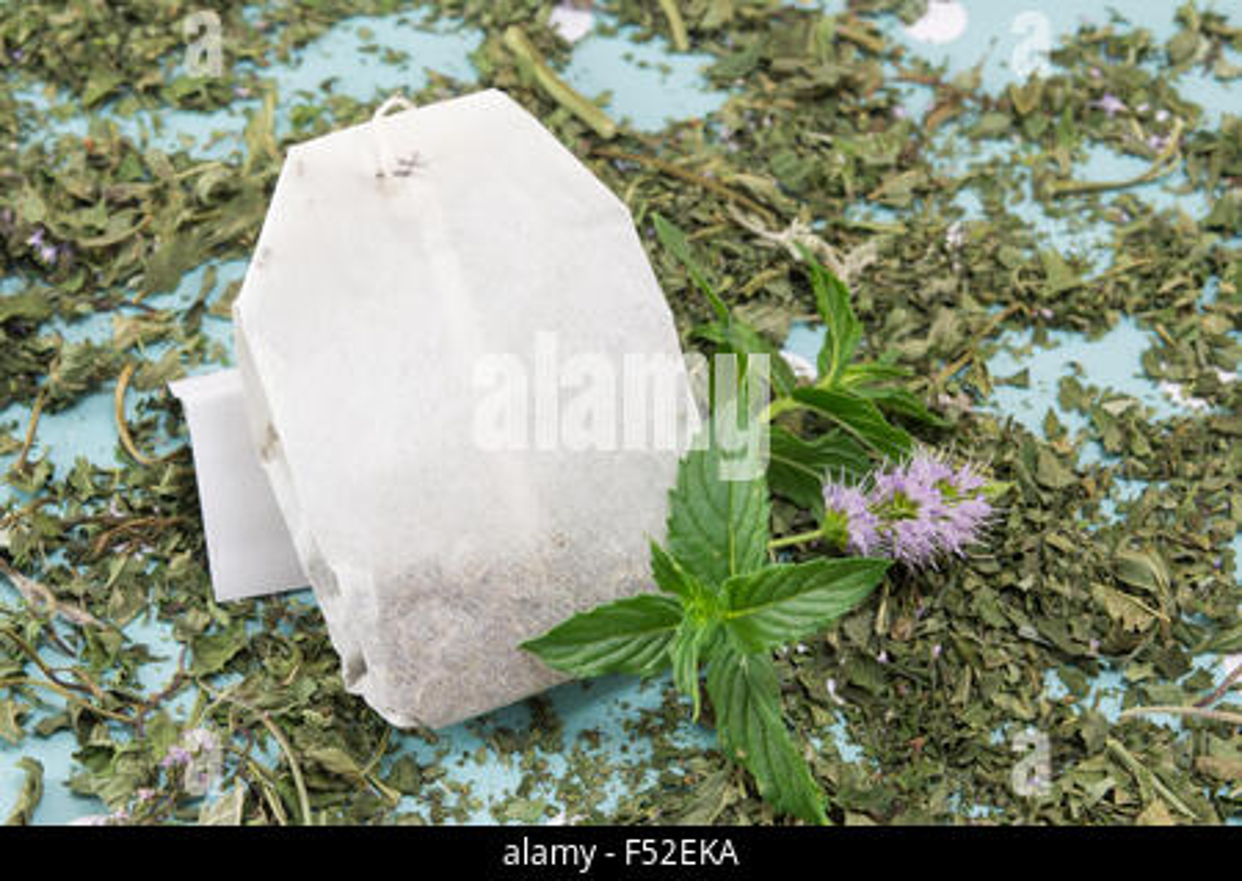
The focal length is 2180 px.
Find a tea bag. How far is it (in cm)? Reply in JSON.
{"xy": [456, 396], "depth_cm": 21.2}
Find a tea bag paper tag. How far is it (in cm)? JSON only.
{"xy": [235, 492], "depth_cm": 23.0}
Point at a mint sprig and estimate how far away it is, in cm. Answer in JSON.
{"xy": [735, 545], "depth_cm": 21.2}
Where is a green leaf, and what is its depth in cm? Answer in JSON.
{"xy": [763, 733], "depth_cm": 21.0}
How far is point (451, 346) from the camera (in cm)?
21.3
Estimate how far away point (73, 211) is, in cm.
26.3
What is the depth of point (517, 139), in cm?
22.3
